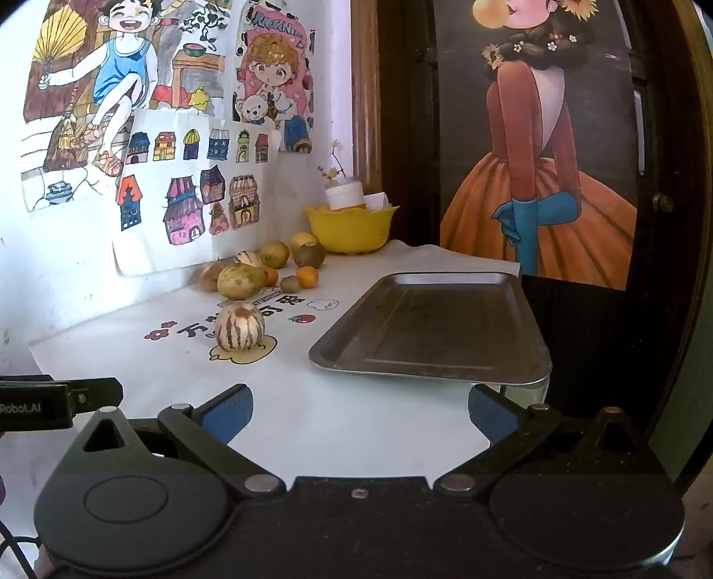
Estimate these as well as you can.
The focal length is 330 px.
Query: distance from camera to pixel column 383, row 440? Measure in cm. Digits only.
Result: 20.1
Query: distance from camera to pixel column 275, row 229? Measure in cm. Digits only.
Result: 68.5
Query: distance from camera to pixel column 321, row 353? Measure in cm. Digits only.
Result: 29.1
